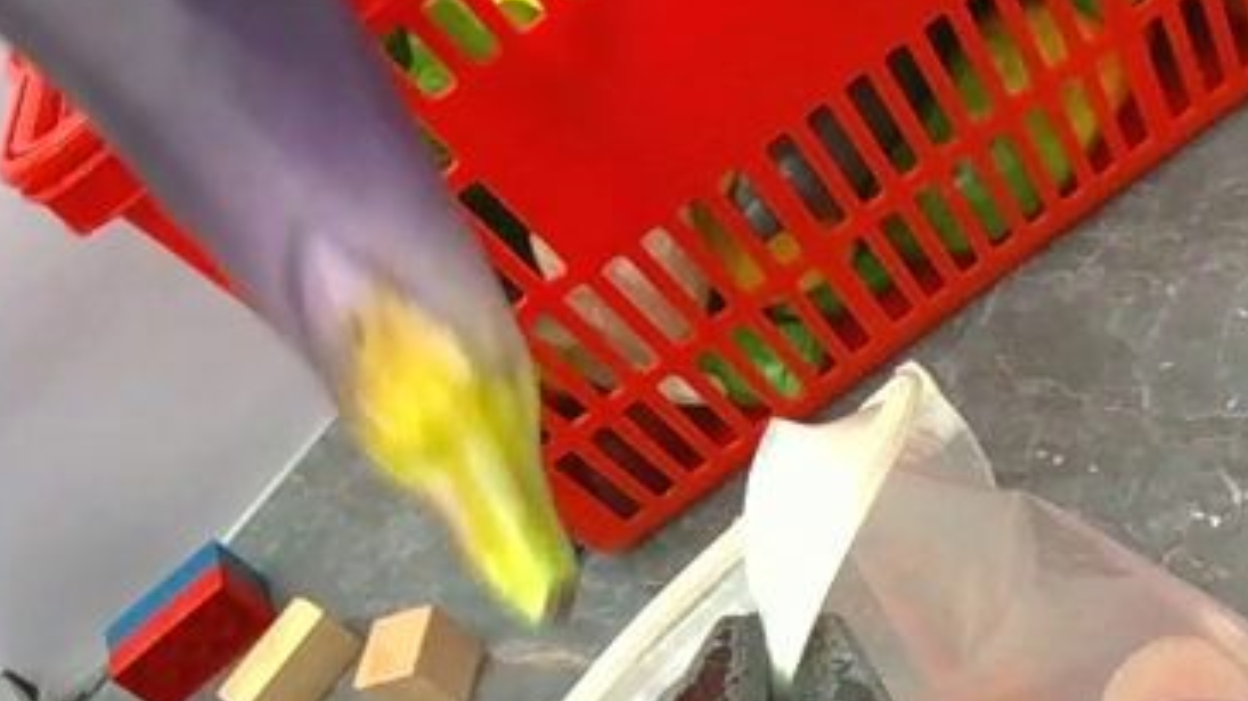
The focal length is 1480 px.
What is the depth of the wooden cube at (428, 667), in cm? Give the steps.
Actual span ≈ 4.2 cm
Endpoints: (362, 648), (474, 681)
Span in pixels = √((474 - 362)² + (681 - 648)²) = 117 px
Distance = focal length × actual span / span in pixels = 1480 × 4.2 / 117 = 53.1 cm
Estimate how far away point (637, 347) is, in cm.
48.7
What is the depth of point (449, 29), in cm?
38.8
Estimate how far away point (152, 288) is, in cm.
73.3
